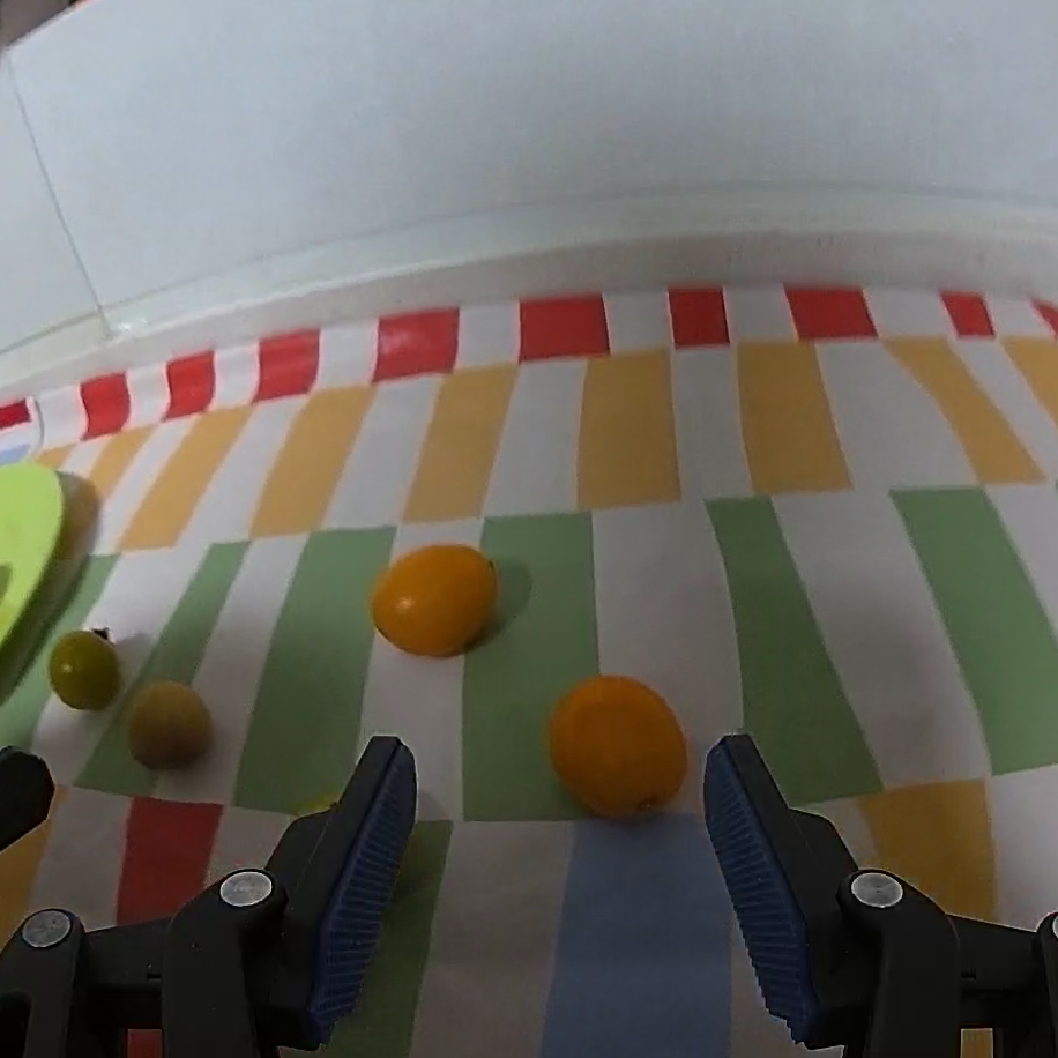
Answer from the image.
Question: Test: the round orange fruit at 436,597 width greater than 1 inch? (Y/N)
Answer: Y.

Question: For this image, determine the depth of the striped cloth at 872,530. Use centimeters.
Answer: Close to 22.5 centimeters.

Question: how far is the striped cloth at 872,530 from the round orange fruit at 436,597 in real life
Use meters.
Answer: It's about 0.144 meters.

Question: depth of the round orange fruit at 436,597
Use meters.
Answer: Roughly 0.198 meters from the viewpoint.

